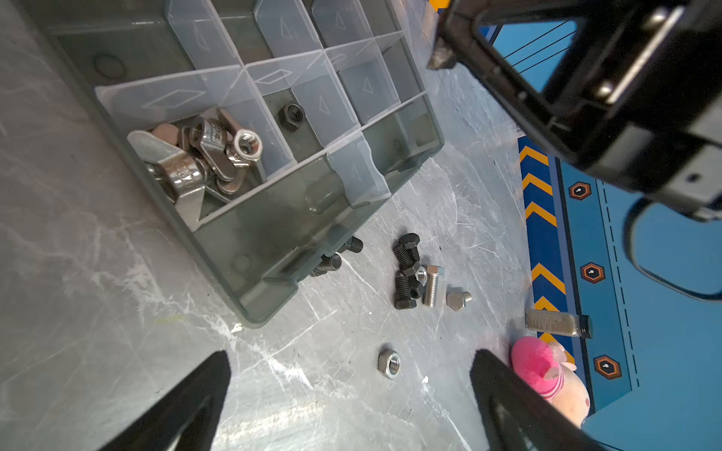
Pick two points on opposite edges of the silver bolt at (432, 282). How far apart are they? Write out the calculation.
Real size: about 5.0 cm
Edges: (430, 306), (435, 266)
Size in the image = sqrt((435 - 430)^2 + (306 - 266)^2) = 40 px
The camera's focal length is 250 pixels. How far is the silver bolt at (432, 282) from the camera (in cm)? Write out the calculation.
Depth = focal length * real size / size in the image = 250 * 5.0 / 40 = 31.2 cm
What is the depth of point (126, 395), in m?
0.145
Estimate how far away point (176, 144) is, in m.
0.166
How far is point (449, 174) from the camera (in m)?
0.426
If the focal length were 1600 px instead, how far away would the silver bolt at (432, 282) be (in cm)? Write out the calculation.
Depth = focal length * real size / size in the image = 1600 * 5.0 / 40 = 200.0 cm
